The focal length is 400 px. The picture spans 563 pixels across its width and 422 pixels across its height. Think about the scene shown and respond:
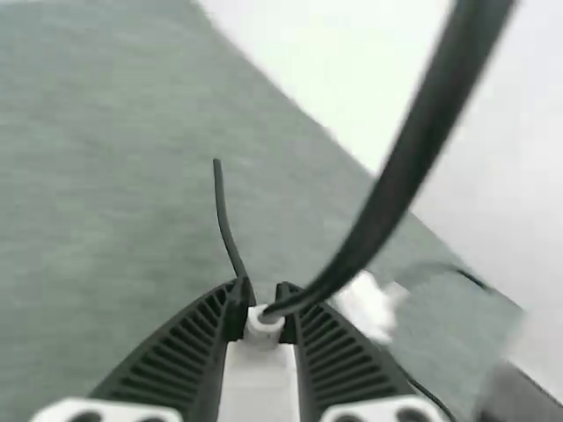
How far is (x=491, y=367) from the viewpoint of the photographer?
1.363 feet

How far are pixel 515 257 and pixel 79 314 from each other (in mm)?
557

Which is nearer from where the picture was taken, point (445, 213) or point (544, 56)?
point (544, 56)

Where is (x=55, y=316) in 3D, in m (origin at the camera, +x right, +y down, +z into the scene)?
(-0.151, 0.068, 0.256)

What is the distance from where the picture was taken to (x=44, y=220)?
0.29m

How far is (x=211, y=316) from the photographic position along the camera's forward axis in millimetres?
106

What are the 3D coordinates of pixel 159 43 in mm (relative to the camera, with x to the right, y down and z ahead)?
(-139, -179, 424)

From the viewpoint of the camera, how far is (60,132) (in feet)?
1.08

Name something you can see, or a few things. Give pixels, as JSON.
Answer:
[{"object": "white plug", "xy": [261, 324]}, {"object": "black cord", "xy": [413, 149]}]

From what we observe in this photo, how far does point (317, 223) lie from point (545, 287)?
40.6 cm

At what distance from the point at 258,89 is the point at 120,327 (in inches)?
11.24

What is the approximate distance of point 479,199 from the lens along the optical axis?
1.867ft

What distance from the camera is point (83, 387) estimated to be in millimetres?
241

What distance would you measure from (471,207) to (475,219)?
0.73 inches

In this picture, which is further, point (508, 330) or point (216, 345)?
point (508, 330)

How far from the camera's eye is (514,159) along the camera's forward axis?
0.53m

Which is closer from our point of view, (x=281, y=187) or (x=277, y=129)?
(x=281, y=187)

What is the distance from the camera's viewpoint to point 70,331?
0.26 m
